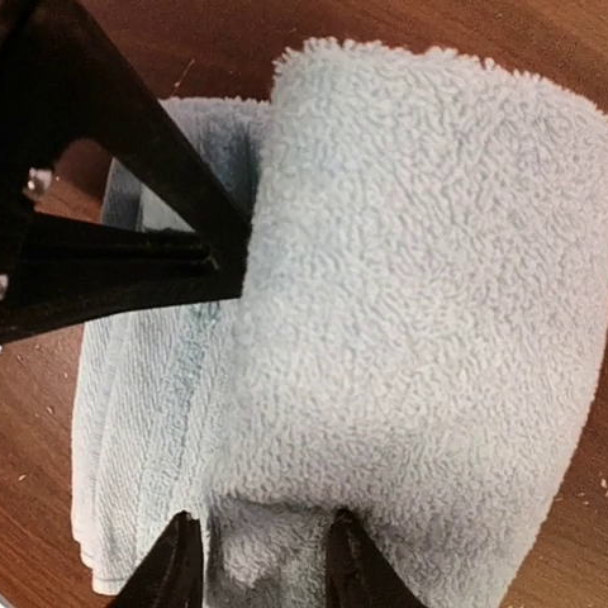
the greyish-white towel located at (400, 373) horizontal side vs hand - Right.
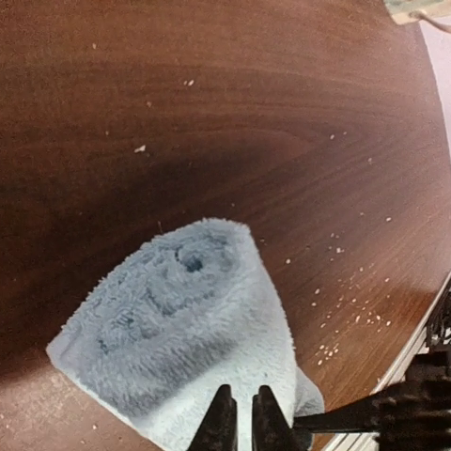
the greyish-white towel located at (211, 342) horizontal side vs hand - Left.
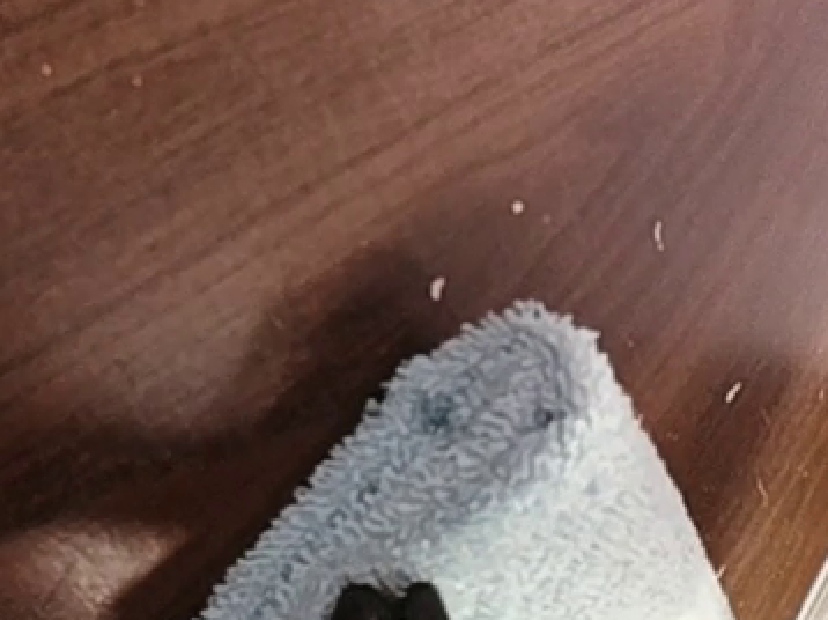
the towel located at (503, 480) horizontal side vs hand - Right.
